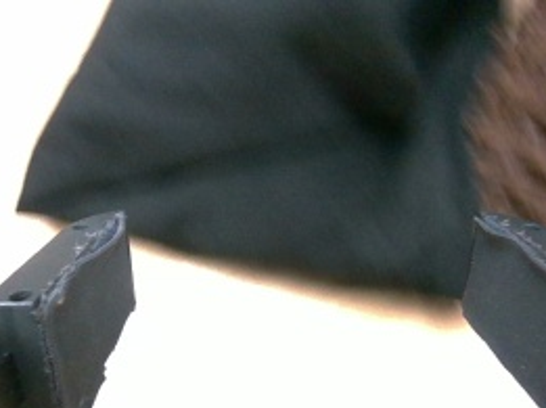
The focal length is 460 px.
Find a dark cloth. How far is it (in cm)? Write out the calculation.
Position in the image: (256, 126)
Opposite edges: (63, 98), (464, 147)
Apparent size = √((464 − 63)² + (147 − 98)²) = 404 px
Real size ≈ 16.3 cm
Depth = focal length × real size / apparent size = 460 × 16.3 / 404 = 18.6 cm
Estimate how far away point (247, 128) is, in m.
0.180
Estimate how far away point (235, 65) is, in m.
0.185
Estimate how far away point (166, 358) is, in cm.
13.5
